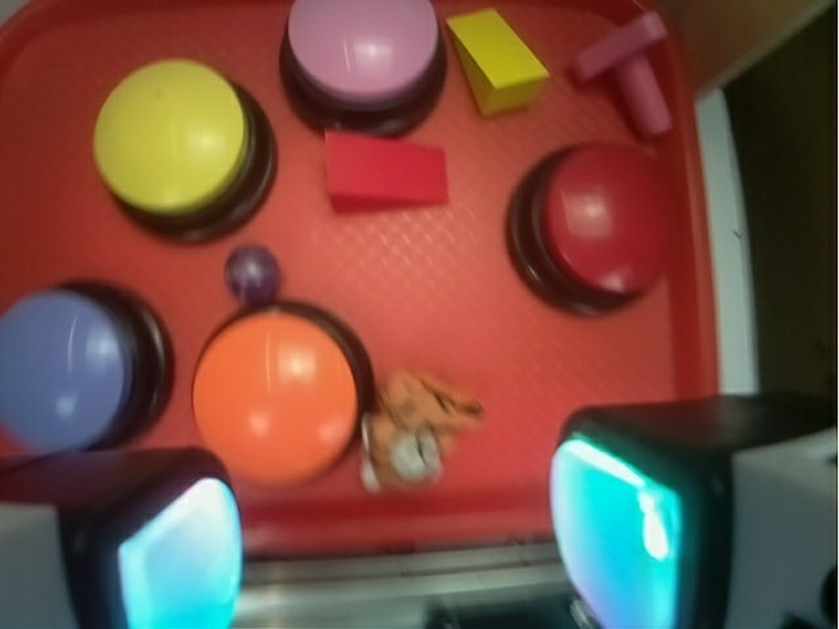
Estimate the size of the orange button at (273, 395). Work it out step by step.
Actual span ≈ 7.5 cm
Edge pixels: (251, 316), (298, 481)
Span in the image = sqrt((298 - 251)^2 + (481 - 316)^2) = 172 px
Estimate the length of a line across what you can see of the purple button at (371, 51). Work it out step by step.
Actual span ≈ 6.6 cm
Edge pixels: (294, 51), (434, 51)
Span in the image = 434 - 294 = 140 px
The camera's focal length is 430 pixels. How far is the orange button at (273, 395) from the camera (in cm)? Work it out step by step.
Distance = focal length * actual span / span in the image = 430 * 7.5 / 172 = 18.8 cm
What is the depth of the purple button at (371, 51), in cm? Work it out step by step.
Distance = focal length * actual span / span in the image = 430 * 6.6 / 140 = 20.3 cm
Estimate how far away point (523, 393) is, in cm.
22.2
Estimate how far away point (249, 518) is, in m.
0.203
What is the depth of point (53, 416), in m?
0.175
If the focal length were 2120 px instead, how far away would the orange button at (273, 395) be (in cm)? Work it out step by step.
Distance = focal length * actual span / span in the image = 2120 * 7.5 / 172 = 92.4 cm
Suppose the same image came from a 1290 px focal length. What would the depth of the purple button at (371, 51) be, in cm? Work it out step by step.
Distance = focal length * actual span / span in the image = 1290 * 6.6 / 140 = 60.8 cm
